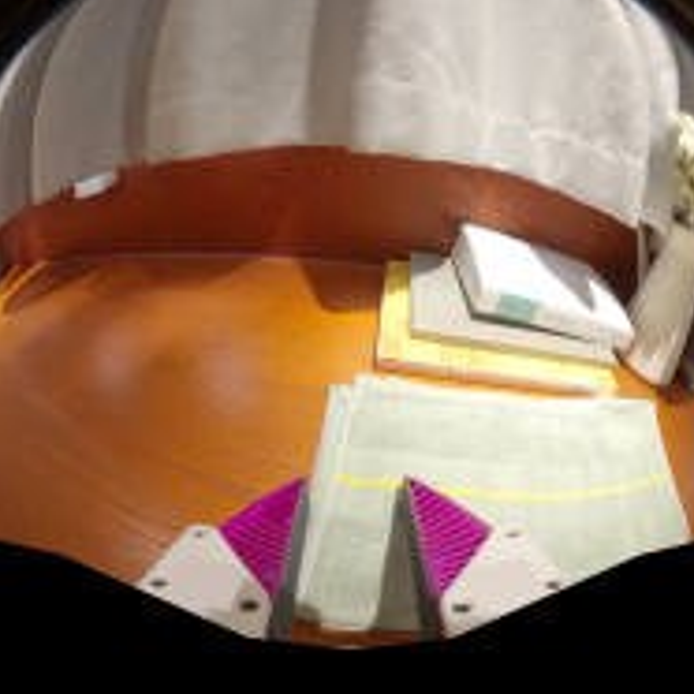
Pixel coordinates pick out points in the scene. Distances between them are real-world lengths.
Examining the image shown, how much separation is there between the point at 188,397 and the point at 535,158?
1.477 feet

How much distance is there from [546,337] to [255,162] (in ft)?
1.391

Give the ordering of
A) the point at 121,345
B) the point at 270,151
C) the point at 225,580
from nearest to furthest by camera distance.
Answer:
the point at 225,580 < the point at 121,345 < the point at 270,151

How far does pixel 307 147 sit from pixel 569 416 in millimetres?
428

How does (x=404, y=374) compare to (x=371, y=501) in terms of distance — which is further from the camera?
(x=404, y=374)

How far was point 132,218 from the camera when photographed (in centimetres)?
45.4

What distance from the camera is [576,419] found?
237mm

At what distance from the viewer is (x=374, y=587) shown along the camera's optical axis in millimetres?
150

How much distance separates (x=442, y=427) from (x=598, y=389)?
191mm

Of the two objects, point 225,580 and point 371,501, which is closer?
point 225,580

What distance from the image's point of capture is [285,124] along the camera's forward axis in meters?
0.313

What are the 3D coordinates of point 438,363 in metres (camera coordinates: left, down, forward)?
(-0.081, 0.015, 0.282)

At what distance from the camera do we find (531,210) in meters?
0.361

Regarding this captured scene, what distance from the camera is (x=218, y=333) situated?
12.86 inches

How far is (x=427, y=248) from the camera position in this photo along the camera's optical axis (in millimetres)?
426

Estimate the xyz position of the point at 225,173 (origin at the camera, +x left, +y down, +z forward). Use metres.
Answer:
(0.175, -0.250, 0.399)

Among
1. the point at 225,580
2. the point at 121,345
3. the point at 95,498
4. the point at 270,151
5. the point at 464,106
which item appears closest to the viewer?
the point at 225,580

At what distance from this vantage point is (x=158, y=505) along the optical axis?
0.179 m

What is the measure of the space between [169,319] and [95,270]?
31.2cm

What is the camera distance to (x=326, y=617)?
0.134 metres

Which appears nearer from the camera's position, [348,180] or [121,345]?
[121,345]

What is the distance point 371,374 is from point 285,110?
31.3 centimetres

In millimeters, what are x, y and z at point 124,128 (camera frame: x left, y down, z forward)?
(323, -319, 298)
